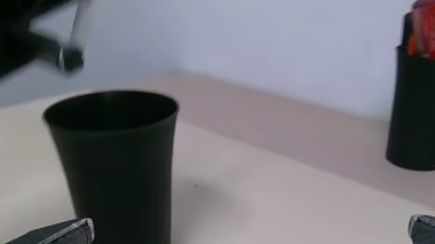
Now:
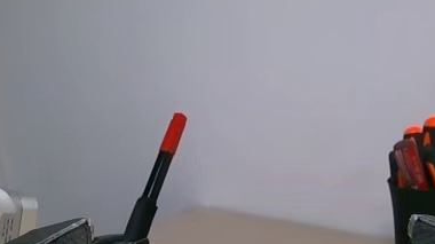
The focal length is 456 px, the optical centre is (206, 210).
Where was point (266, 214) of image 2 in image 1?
[254, 83]
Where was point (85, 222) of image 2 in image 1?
on the gripper
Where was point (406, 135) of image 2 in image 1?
out of view
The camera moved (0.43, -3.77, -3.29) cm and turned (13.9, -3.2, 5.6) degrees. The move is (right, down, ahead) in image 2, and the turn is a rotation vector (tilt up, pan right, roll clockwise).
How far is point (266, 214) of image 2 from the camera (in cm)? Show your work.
Same point in image 1: (254, 83)
Lens distortion: small
Without the rotation = (254, 83) rotated by (-13.9, 3.2, -5.6) degrees = (271, 191)
Disparity in y = 191 - 214 = -23 px
Pixels from centre = 191 - 210 = -19 px
Depth = (focal length × move down - pixels from centre × move ahead) / disparity = (456 × (-3.77) - (-19) × (-3.29)) / (-23) = (-1719.12 - 62.51) / (-23) = -1781.63 / (-23) = 77.5 cm
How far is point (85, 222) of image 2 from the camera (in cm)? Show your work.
Same point in image 1: it moves with the camera, so can't triangulate
Estimated depth ≈ 9.6 cm
